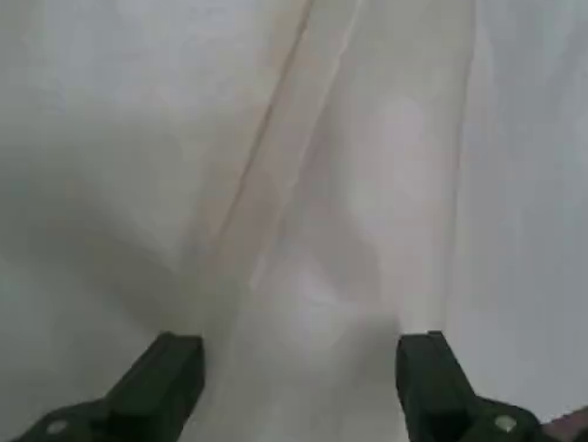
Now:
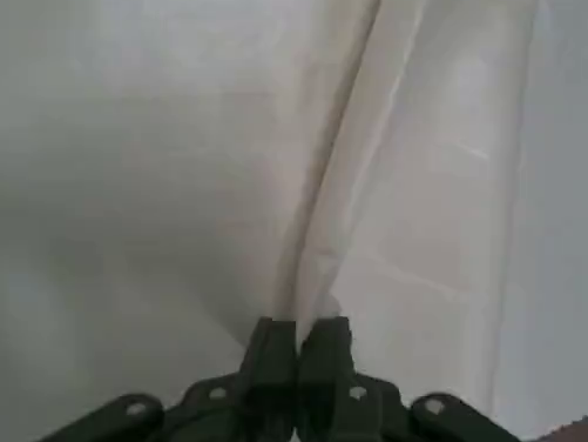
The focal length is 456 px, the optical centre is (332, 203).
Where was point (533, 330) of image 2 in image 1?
[471, 356]
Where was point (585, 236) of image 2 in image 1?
[521, 266]
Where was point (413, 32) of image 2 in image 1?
[354, 75]
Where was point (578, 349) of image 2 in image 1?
[514, 372]
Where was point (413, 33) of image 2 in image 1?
[354, 76]
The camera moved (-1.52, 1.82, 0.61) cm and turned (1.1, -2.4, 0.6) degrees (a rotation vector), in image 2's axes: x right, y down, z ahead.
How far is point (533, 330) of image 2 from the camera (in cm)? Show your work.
In image 1: (471, 356)
Lens distortion: small
With the camera's turn undone = (471, 356) rotated by (-1.1, 2.4, -0.6) degrees = (495, 366)
Parallax in x = 495 - 533 = -38 px
Pixels from centre = 495 - 332 = 163 px
Depth = (focal length * move right - pixels from centre * move ahead) / parallax = (456 * (-1.52) - 163 * 0.61) / (-38) = (-693.12 - 99.43) / (-38) = -792.55 / (-38) = 20.9 cm
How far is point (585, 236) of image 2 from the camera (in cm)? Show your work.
In image 1: (521, 266)
Lens distortion: small
With the camera's turn undone = (521, 266) rotated by (-1.1, 2.4, -0.6) degrees = (545, 274)
Parallax in x = 545 - 585 = -40 px
Pixels from centre = 545 - 332 = 213 px
Depth = (focal length * move right - pixels from centre * move ahead) / parallax = (456 * (-1.52) - 213 * 0.61) / (-40) = (-693.12 - 129.93) / (-40) = -823.05 / (-40) = 20.6 cm
